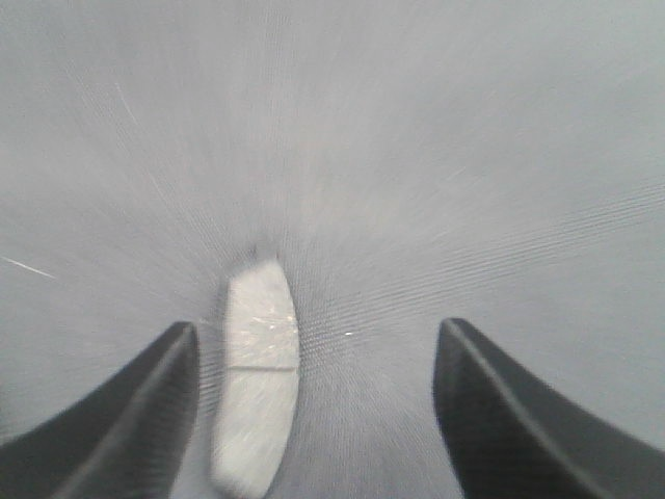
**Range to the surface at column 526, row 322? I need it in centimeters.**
30

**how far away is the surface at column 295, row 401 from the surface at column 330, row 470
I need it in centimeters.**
4

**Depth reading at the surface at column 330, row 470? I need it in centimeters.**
26

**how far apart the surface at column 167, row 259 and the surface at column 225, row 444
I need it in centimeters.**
9

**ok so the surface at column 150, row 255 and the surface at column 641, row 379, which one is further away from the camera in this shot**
surface at column 641, row 379

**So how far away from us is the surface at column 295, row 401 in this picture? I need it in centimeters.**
25

